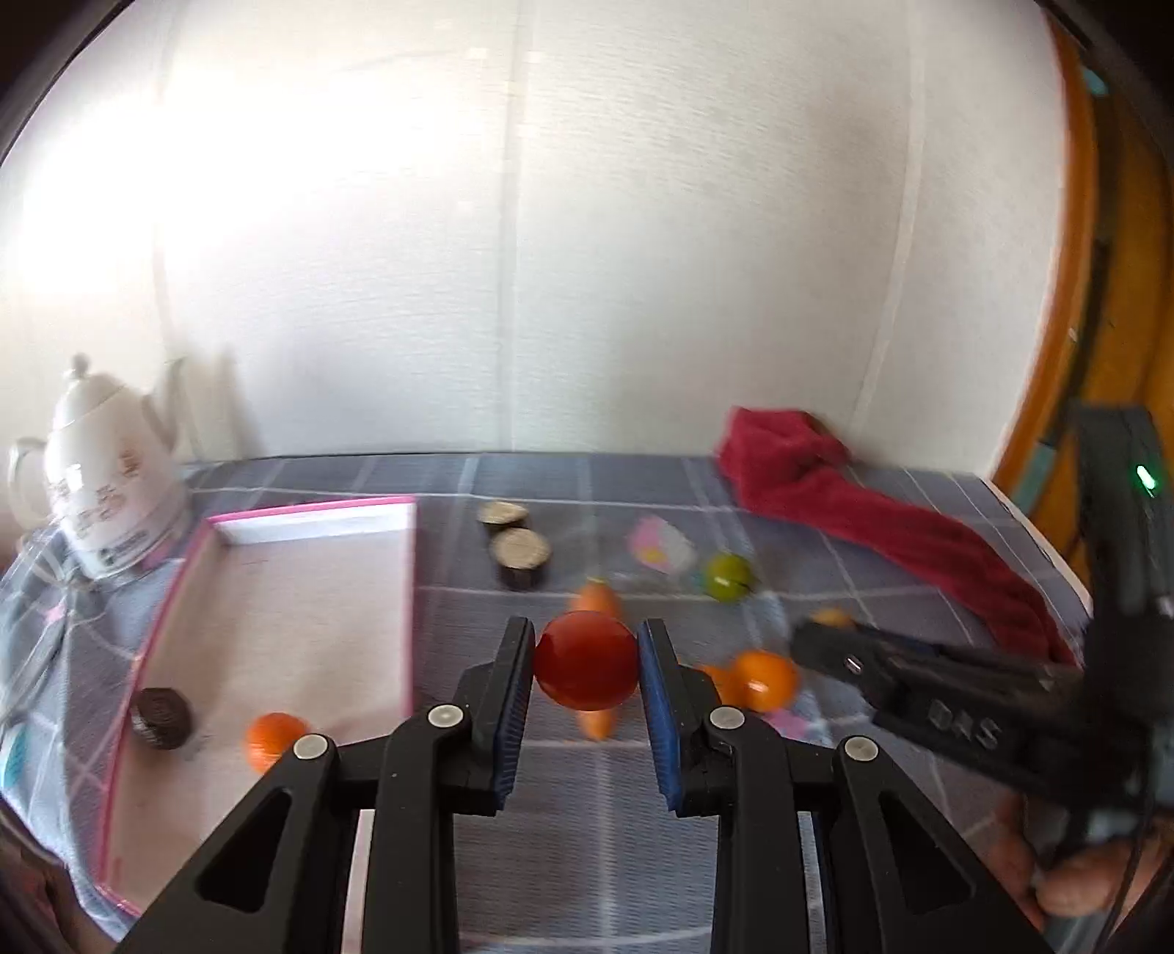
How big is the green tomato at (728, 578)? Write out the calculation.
Actual size ≈ 3.3 cm
Endpoints: (728, 552), (728, 602)
Size in pixels = 602 − 552 = 50 px
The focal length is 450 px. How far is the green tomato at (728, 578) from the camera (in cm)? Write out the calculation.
Distance from the camera = focal length × actual size ÷ size in pixels = 450 × 3.3 ÷ 50 = 29.7 cm
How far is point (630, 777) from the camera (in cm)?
19.4
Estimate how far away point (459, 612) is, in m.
0.272
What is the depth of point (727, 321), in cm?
37.8
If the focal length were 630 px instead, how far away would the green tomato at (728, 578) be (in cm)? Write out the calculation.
Distance from the camera = focal length × actual size ÷ size in pixels = 630 × 3.3 ÷ 50 = 41.6 cm
